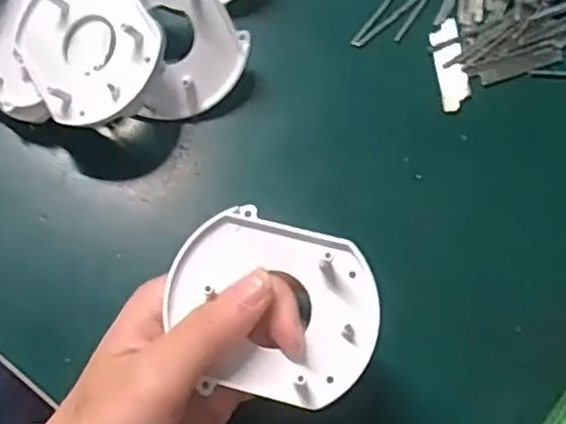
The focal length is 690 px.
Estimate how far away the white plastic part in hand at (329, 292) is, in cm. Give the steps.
Edges: (168, 271), (375, 347)
Physical span ≈ 7.4 cm
Span in the image = sqrt((375 - 168)^2 + (347 - 271)^2) = 221 px
Depth = focal length * physical span / span in the image = 690 * 7.4 / 221 = 23.1 cm
